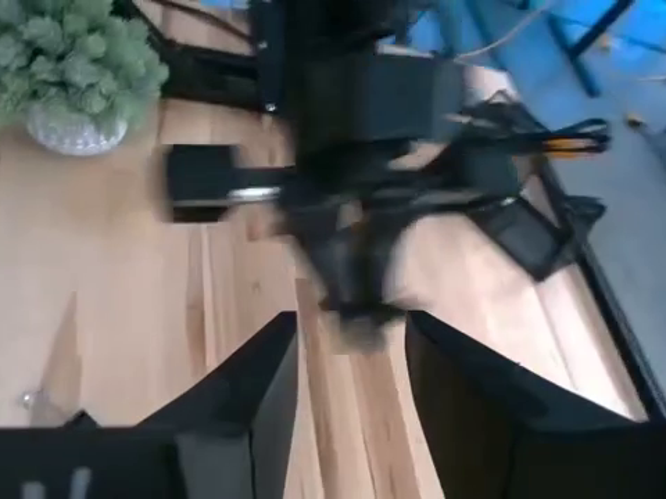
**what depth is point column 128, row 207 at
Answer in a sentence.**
The depth of point column 128, row 207 is 16.0 inches.

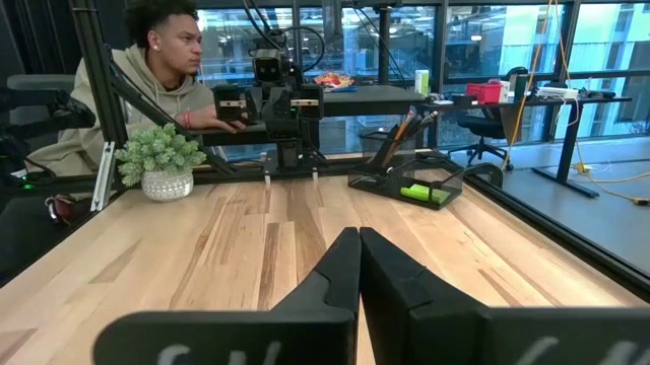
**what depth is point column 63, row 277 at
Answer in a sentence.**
The depth of point column 63, row 277 is 16.2 inches.

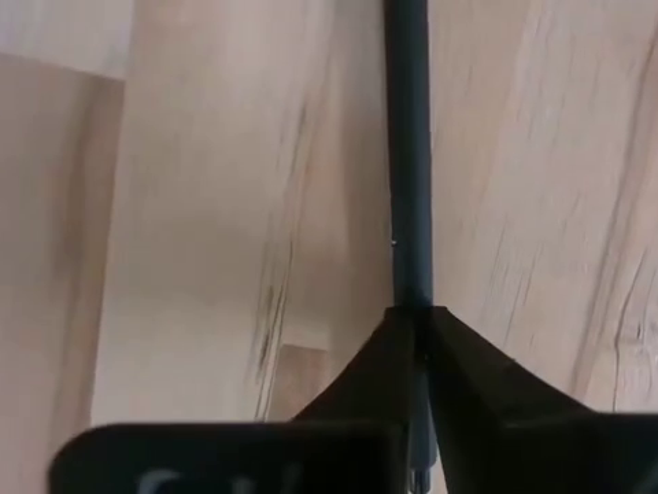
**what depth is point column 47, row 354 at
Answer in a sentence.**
The depth of point column 47, row 354 is 4.4 inches.

